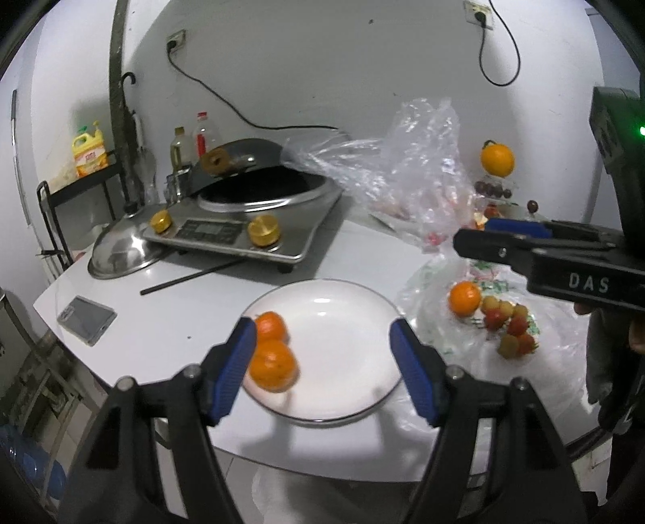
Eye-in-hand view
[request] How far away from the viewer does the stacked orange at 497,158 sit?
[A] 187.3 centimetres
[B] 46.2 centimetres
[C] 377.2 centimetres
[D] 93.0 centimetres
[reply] [B]
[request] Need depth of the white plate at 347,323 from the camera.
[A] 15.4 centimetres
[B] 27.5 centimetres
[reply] [B]
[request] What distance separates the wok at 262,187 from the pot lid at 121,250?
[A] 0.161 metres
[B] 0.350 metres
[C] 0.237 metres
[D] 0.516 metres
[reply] [B]
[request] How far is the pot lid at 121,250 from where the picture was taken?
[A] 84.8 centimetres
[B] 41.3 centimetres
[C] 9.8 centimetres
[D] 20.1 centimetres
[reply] [B]
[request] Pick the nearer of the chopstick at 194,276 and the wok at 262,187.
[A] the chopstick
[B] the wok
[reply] [A]
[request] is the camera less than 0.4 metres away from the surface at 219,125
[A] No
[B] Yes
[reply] [A]
